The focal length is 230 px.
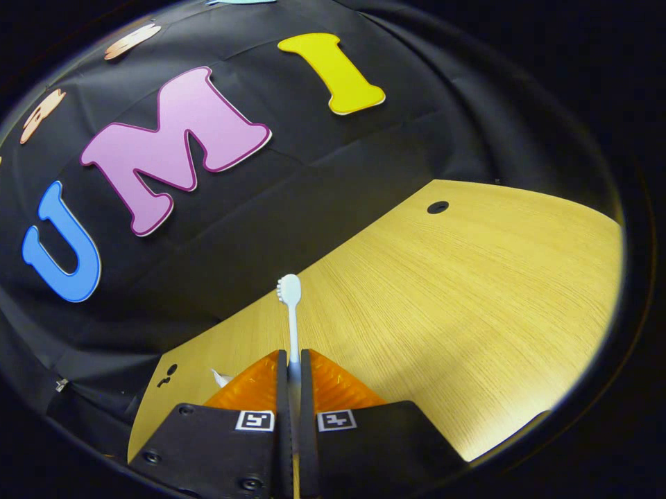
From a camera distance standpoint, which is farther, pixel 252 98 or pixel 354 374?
pixel 252 98

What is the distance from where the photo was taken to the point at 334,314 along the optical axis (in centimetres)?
34.5

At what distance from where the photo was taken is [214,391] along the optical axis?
28.9 cm

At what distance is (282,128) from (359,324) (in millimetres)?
419

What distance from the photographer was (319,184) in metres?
0.463

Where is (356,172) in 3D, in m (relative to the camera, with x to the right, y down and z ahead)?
(0.059, -0.200, 0.484)

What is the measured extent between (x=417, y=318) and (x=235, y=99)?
51.2cm

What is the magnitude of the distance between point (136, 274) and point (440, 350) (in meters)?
0.600

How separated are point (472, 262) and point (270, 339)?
36.6 cm

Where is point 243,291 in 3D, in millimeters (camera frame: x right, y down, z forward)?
(-221, 120, 519)

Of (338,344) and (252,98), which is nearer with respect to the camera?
(338,344)

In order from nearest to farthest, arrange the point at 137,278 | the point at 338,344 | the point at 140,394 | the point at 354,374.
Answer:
the point at 354,374, the point at 338,344, the point at 137,278, the point at 140,394

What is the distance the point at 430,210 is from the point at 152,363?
101.8cm

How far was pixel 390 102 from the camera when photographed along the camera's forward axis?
0.423 meters

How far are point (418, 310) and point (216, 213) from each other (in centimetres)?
40.8

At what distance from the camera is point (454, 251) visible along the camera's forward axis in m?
0.310

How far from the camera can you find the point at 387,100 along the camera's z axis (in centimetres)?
41.9

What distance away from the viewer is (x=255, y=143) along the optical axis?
367mm

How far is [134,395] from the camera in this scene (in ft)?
1.305

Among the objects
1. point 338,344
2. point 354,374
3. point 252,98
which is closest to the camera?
point 354,374

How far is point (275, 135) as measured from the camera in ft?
1.232

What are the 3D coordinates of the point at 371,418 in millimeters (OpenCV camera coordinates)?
(19, 70, 59)

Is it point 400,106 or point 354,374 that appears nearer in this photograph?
point 354,374
